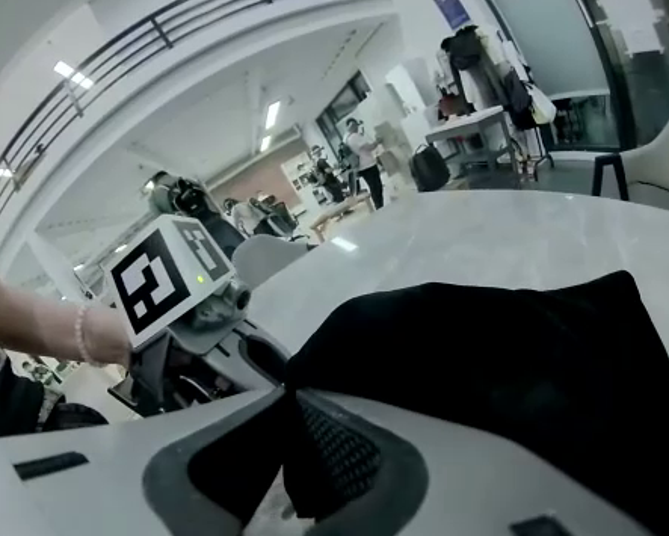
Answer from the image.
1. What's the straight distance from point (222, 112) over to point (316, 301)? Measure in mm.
Approximately 3970 millimetres
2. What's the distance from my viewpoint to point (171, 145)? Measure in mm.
Approximately 2861 millimetres
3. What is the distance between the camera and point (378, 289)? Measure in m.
Approximately 0.386 metres
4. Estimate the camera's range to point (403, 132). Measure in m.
Approximately 3.063 metres
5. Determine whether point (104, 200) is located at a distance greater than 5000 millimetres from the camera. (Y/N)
N
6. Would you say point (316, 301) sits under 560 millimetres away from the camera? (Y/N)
Y
